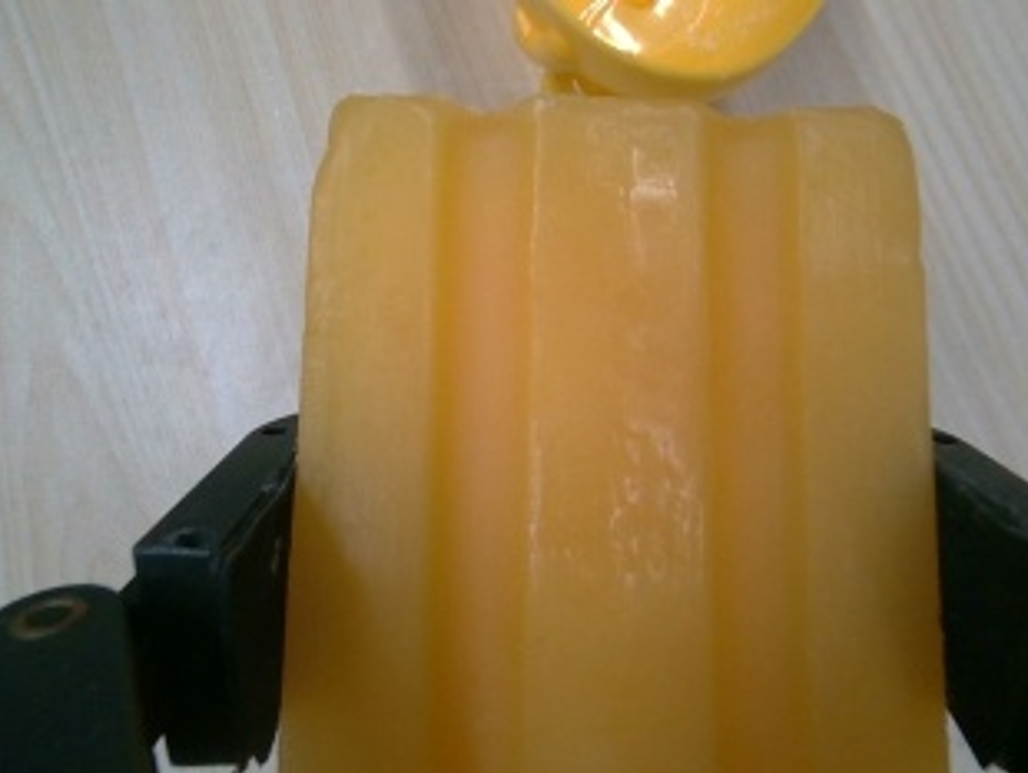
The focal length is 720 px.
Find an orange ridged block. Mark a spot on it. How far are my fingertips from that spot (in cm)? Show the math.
Where the fingertips would meet: at (579, 439), depth ≈ 11.2 cm
Orange ridged block: at (615, 568), depth ≈ 7.2 cm
Forward = object depth − fingertip depth = 7.2 − 11.2 = -4.0 cm
Right of the fingertips ≈ 0.0 cm
Down from the fingertips ≈ 1.1 cm
Distance = √(forward² + right² + down²) = √((-4.0)² + 0.0² + 1.1²) = 4.1 cm
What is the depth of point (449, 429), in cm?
7.6
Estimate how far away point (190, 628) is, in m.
0.07
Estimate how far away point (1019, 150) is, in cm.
18.9
